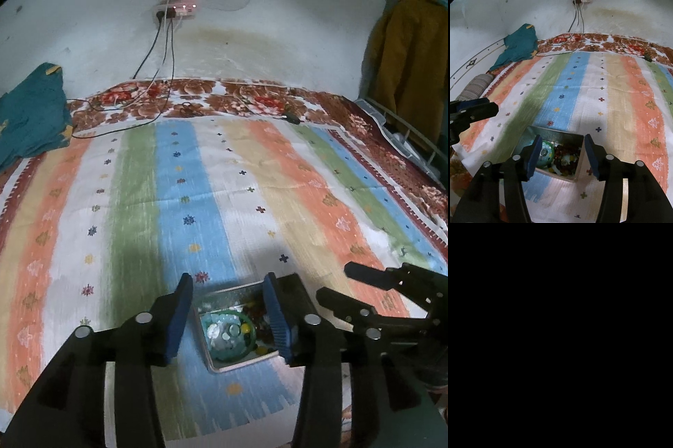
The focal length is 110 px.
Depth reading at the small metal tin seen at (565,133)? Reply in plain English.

The camera is separated from the small metal tin seen at (565,133) by 22.0 cm.

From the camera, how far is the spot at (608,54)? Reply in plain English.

From the viewpoint of this photo, the spot at (608,54) is 57.6 cm away.

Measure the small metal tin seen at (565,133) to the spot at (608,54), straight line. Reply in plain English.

The 3D distance between the small metal tin seen at (565,133) and the spot at (608,54) comes to 63.1 cm.

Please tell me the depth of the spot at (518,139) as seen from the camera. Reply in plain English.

The spot at (518,139) sits 29.2 cm from the camera.

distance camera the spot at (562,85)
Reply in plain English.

The estimated depth of the spot at (562,85) from the camera is 42.9 cm.

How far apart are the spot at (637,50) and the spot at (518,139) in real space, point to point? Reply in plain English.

The distance from the spot at (637,50) to the spot at (518,139) is 93.9 cm.

